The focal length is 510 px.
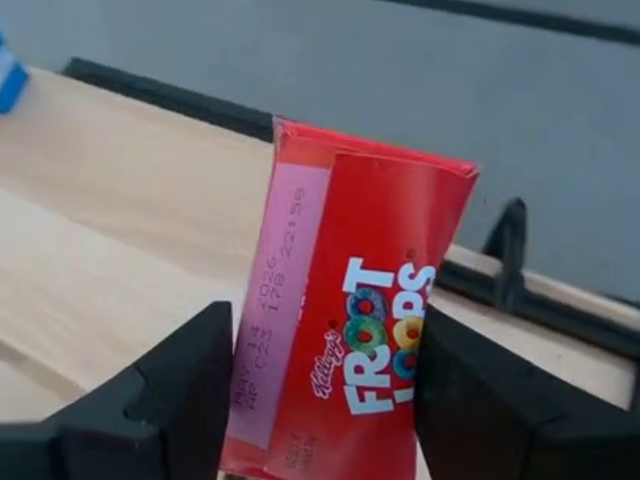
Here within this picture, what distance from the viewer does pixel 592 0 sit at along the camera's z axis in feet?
5.76

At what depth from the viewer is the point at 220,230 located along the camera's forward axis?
326mm

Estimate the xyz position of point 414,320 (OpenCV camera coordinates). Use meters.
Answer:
(0.017, 0.014, 0.093)

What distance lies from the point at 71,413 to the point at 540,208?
1503mm

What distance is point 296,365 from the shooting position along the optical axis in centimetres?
9.4

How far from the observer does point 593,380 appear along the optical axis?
1.362 feet

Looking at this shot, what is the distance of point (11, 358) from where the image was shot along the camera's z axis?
44.2 centimetres

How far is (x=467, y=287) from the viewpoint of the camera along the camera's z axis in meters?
0.44

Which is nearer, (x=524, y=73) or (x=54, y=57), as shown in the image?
(x=524, y=73)

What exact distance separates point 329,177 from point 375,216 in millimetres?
11

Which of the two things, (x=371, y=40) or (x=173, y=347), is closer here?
(x=173, y=347)

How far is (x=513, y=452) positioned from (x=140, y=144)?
34.8 centimetres

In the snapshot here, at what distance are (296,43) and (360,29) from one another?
0.23 meters

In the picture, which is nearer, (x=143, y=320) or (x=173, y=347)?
(x=173, y=347)

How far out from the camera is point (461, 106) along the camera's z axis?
1.60m

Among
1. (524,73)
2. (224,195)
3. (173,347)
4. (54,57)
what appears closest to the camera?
(173,347)

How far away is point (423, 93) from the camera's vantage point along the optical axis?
1.63 m

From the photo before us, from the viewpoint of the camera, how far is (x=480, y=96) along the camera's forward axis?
5.278ft

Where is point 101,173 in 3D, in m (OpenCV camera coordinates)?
(-0.158, -0.048, 0.351)

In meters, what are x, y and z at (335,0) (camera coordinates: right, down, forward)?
(0.054, -0.870, 1.855)

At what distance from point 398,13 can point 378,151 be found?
1892 mm

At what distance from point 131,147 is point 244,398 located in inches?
12.19

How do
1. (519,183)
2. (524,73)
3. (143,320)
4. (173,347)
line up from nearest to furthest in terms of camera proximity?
1. (173,347)
2. (143,320)
3. (519,183)
4. (524,73)
